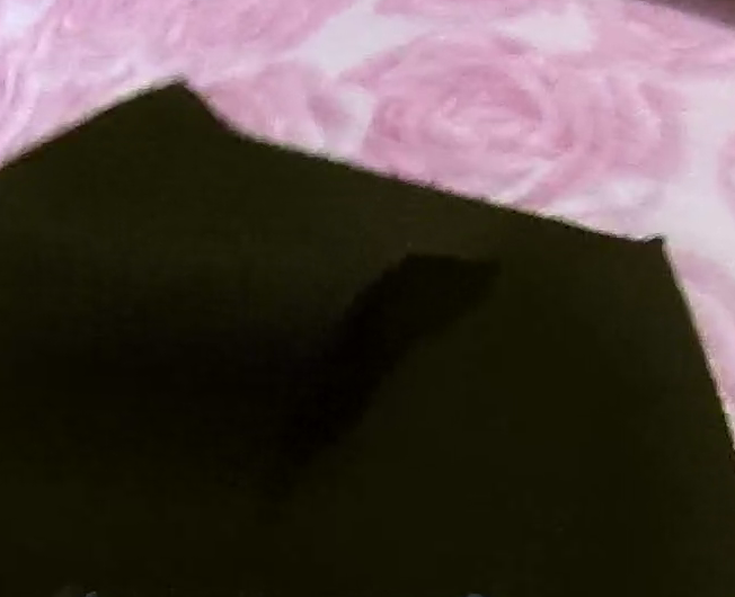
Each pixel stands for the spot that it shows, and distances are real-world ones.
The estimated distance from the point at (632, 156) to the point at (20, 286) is 25.5 centimeters.
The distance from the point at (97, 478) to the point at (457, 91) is 23.6 centimeters.
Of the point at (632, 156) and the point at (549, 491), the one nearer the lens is the point at (549, 491).
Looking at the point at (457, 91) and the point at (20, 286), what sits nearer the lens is the point at (20, 286).
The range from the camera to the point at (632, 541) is 21.5 centimeters.
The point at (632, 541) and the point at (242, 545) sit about 11.3 centimeters from each other.
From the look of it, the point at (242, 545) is 23.5 centimeters from the camera.
